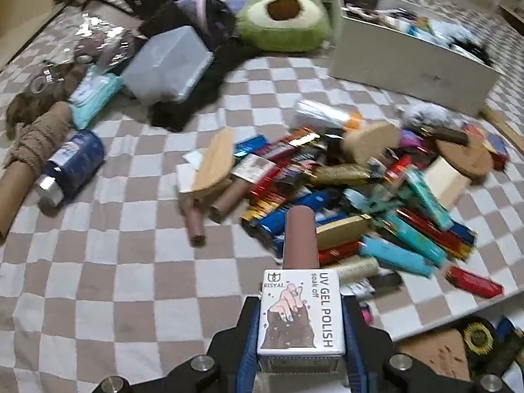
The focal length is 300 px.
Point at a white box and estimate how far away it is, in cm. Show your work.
Location: (300, 334)
Endpoints: (260, 321), (342, 321)
Apparent size = 342 − 260 = 82 px
Physical size ≈ 2.9 cm
Depth = focal length × physical size / apparent size = 300 × 2.9 / 82 = 10.6 cm
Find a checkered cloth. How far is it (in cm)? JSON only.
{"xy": [99, 290], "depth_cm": 22.7}
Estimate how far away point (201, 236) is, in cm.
27.0
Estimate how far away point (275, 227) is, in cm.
28.1
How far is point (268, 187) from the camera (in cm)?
30.2
